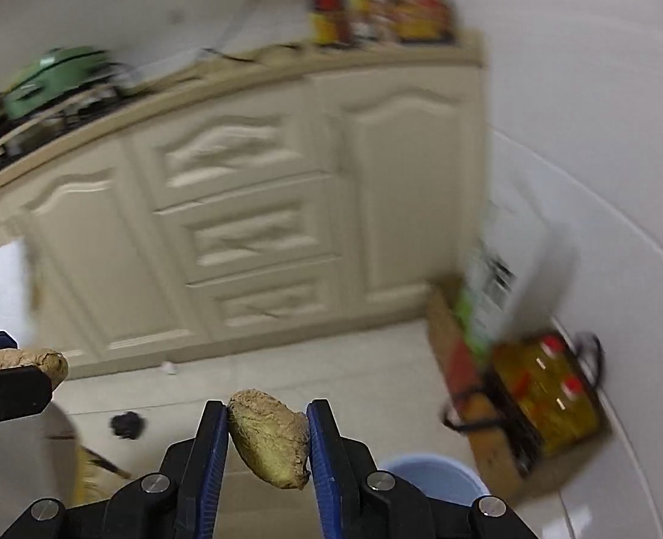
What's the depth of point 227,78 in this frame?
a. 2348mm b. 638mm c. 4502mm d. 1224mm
b
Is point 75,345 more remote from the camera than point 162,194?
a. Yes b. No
a
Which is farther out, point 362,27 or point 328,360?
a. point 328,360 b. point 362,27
a
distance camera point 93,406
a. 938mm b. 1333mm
a
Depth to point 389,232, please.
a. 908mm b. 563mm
a
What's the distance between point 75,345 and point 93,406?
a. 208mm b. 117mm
a
